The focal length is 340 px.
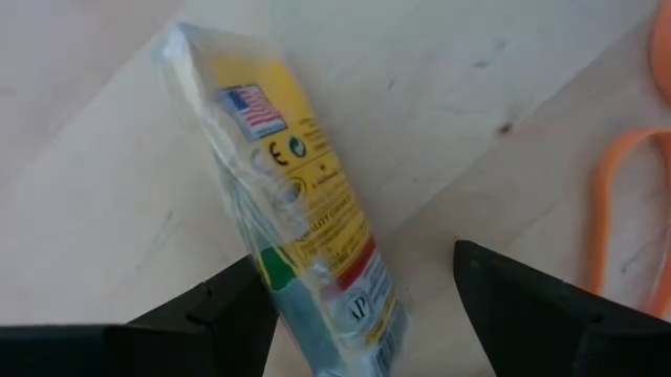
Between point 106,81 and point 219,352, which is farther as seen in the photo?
point 106,81

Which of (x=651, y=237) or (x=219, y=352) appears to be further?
(x=651, y=237)

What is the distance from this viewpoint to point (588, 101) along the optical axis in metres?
0.098

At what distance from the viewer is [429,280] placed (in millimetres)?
107

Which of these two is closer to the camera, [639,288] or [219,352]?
[219,352]

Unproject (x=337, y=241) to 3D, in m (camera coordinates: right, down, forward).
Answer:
(0.000, 0.012, 0.085)

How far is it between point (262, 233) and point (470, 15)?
3.26 inches

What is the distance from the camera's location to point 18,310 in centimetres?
11.3

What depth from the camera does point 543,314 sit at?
0.066 metres

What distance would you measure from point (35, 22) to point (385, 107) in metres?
0.107

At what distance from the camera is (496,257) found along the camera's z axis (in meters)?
0.090

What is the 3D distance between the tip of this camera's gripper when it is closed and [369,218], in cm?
1.2

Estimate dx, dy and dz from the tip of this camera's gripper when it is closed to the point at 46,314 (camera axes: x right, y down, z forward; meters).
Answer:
(-0.108, 0.022, 0.004)

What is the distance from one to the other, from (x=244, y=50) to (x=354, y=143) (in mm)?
39

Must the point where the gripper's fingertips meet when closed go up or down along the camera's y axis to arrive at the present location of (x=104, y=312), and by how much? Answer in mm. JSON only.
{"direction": "down", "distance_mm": 21}

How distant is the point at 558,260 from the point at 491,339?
0.039 meters

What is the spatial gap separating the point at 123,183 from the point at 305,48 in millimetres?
70

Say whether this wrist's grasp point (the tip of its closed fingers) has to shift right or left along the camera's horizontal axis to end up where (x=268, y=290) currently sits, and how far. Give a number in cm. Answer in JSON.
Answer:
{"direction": "left", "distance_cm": 2.6}

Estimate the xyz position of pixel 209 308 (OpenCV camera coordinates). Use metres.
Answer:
(-0.024, 0.022, 0.063)

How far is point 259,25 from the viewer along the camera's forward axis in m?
0.098

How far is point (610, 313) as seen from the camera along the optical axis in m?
0.061

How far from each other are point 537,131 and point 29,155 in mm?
156

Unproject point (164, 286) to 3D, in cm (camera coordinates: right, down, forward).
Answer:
(-5.7, 3.1, 11.0)

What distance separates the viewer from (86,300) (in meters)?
0.112

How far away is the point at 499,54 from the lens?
0.318 ft
